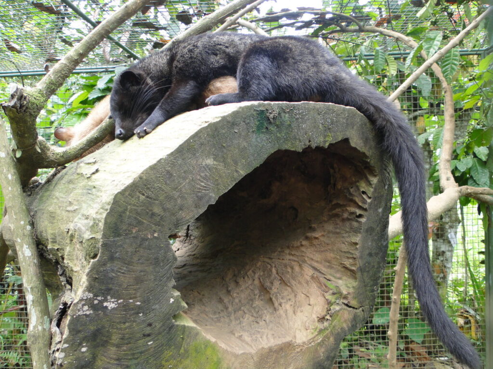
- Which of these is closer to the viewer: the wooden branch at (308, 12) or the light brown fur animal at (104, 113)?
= light brown fur animal
